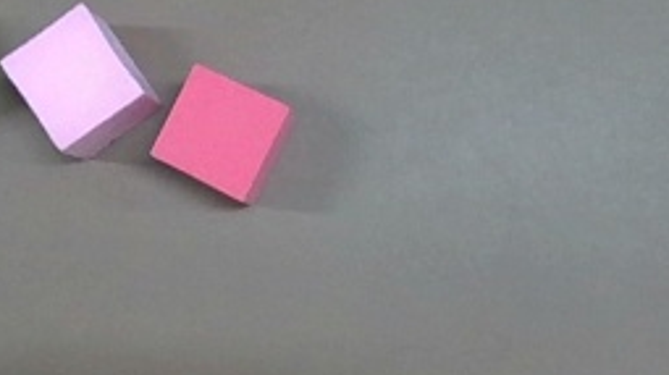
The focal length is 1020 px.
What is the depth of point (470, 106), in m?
0.62
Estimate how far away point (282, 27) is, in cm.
62.3
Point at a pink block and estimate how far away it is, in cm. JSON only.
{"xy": [74, 69], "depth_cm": 57.5}
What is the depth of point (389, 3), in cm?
61.7
